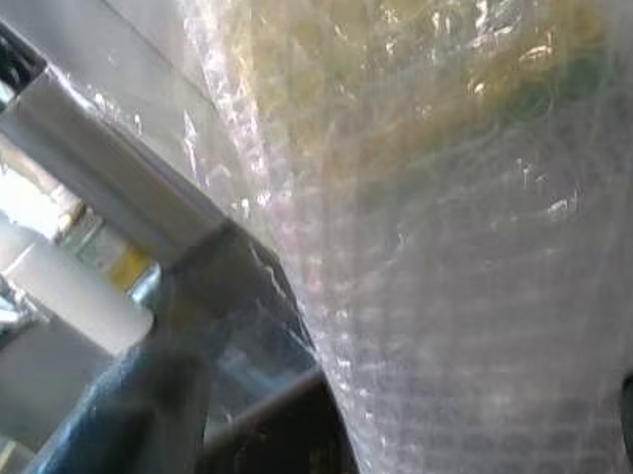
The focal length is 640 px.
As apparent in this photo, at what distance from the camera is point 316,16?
11.5 cm

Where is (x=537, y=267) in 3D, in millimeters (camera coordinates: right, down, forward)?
(44, 6, 124)

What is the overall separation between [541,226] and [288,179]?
5.1 centimetres

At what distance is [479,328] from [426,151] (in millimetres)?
41

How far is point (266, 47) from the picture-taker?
11.9 centimetres

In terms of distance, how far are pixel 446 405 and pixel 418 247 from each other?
4.2 cm

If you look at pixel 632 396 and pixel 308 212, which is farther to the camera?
pixel 308 212

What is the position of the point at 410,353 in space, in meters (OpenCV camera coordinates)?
(0.022, 0.027, 0.144)

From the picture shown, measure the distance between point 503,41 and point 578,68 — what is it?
15mm

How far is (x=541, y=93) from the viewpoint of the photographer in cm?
11.3

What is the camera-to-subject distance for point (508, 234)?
4.87 inches

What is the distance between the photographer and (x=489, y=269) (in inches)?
5.02

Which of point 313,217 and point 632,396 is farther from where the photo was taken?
point 313,217

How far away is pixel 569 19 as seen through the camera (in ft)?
0.363

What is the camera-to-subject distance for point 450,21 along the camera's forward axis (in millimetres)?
111

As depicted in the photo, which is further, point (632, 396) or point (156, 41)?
point (156, 41)

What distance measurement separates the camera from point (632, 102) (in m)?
0.114

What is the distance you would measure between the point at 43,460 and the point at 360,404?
0.103 m

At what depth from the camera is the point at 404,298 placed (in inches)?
5.41

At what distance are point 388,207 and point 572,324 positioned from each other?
0.045 meters

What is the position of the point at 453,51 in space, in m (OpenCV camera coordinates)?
(0.024, -0.033, 0.112)
